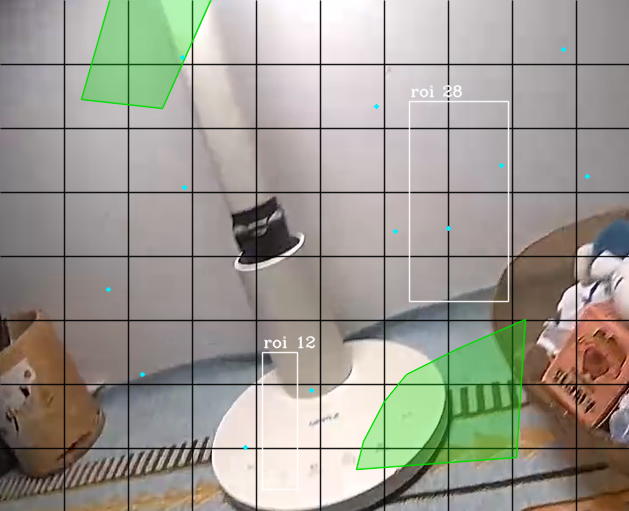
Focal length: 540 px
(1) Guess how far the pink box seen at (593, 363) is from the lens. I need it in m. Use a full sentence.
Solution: The pink box seen at (593, 363) is at a depth of 0.241 m.
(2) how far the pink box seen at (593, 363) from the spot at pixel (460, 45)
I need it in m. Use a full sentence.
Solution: The 3D distance between the pink box seen at (593, 363) and the spot at pixel (460, 45) comes to 0.221 m.
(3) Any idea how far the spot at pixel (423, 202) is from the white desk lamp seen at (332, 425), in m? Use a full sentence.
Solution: From the spot at pixel (423, 202) to the white desk lamp seen at (332, 425) it is 0.167 m.
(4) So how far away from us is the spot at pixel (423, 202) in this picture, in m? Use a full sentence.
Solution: The estimated depth of the spot at pixel (423, 202) from the camera is 0.379 m.
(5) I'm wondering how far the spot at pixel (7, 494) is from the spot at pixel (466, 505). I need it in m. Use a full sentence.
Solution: The actual distance between the spot at pixel (466, 505) and the spot at pixel (7, 494) is close to 0.425 m.
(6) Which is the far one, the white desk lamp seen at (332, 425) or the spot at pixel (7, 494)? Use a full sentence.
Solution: Ranking the white desk lamp seen at (332, 425) and the spot at pixel (7, 494) by depth, the farther comes out as the spot at pixel (7, 494).
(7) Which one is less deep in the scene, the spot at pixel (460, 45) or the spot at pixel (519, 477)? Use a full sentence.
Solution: Out of the spot at pixel (460, 45) and the spot at pixel (519, 477), closest to the camera is the spot at pixel (519, 477).
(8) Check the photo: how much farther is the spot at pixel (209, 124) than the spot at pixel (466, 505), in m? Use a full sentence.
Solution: Taking the spot at pixel (466, 505) as the reference, the spot at pixel (209, 124) is farther away by 0.053 m.
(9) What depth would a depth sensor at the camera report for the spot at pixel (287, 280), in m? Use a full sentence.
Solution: Relative to the camera, the spot at pixel (287, 280) sits at a depth of 0.326 m.
